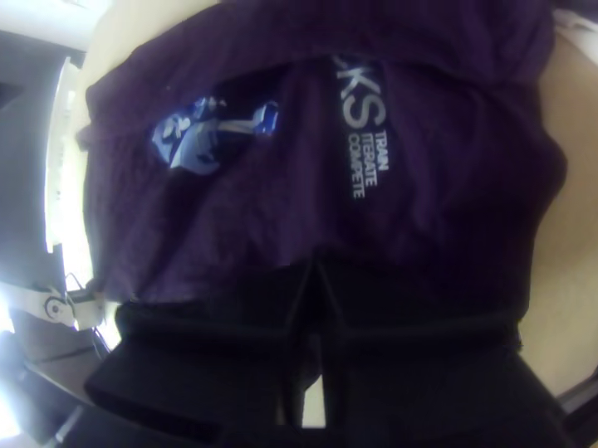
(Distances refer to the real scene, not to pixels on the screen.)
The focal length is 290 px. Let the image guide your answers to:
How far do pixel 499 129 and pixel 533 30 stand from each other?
0.060 metres

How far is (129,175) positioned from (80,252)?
1.043ft

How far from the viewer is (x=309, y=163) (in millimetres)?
183

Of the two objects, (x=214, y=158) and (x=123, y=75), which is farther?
(x=123, y=75)

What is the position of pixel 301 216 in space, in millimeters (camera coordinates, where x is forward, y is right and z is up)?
(191, 1, 5)

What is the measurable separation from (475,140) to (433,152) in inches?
1.13

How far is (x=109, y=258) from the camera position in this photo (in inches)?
13.95

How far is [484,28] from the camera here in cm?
9.5

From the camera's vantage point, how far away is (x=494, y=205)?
0.118 m

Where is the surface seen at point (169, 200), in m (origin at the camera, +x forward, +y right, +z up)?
(0.228, -0.112, 0.018)

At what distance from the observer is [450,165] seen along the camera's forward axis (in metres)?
0.127

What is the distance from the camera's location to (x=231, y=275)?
228mm

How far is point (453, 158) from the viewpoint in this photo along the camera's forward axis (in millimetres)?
124

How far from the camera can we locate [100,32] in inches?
17.60

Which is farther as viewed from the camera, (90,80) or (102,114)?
(90,80)

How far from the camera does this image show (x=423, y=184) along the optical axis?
0.496 ft

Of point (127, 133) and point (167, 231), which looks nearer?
point (167, 231)

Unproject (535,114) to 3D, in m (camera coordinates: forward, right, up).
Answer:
(0.111, 0.134, 0.058)

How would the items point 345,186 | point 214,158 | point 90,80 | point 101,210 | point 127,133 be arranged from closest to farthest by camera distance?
point 345,186 < point 214,158 < point 127,133 < point 101,210 < point 90,80

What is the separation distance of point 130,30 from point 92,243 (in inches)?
14.86

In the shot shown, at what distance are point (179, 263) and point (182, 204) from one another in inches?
2.37

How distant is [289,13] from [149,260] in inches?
10.10

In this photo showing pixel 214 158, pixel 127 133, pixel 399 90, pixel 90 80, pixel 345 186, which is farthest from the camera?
pixel 90 80
